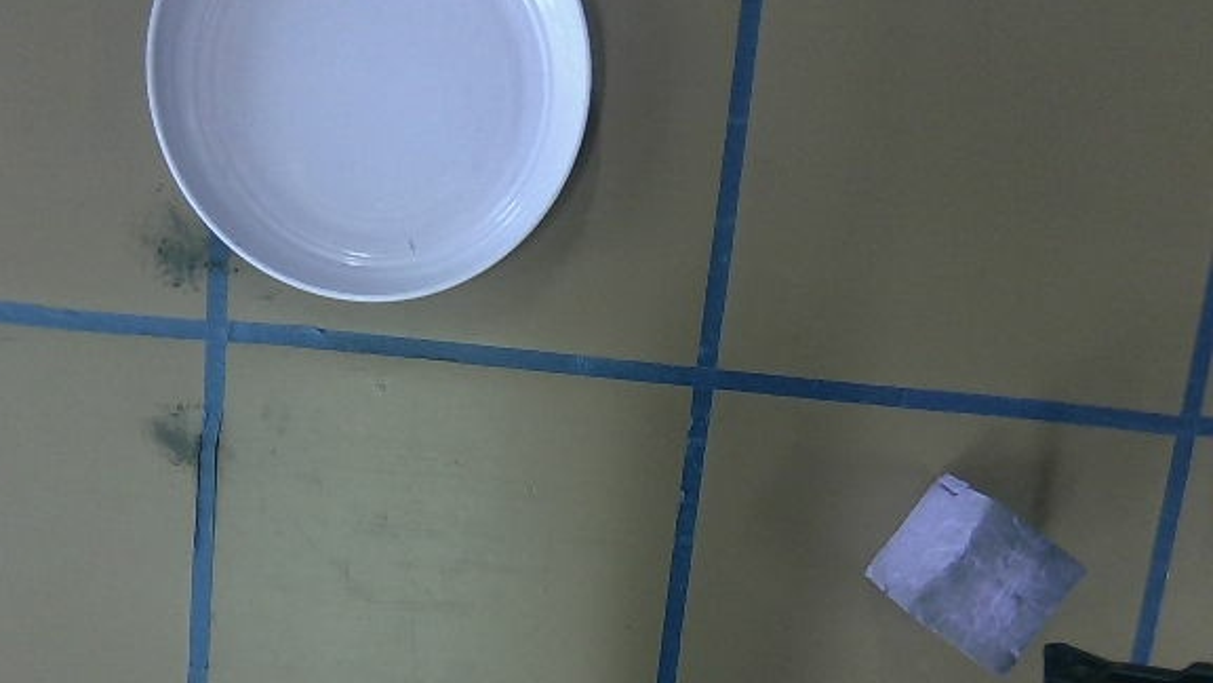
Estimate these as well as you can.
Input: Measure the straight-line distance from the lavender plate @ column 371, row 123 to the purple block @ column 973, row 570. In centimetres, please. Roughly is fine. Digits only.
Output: 34
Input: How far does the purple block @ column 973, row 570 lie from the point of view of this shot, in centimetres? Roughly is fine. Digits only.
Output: 43
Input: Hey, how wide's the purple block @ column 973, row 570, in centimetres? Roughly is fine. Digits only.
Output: 8
